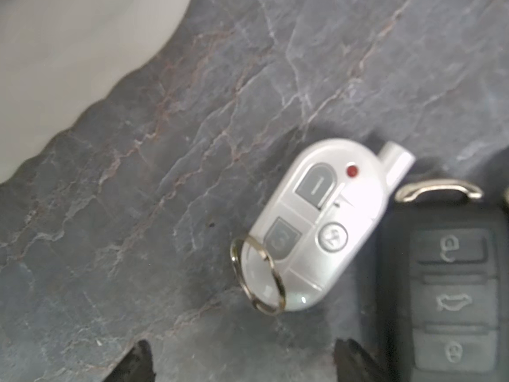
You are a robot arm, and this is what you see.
Prompt: Grasp planning: width of the small white car key? I need it in centimetres. A rough figure will do.
Response: The small white car key: about 3 cm.

Prompt: What would the small white car key measure tip to tip? I need it in centimetres. A rough figure will do.
Response: 6 cm, roughly.

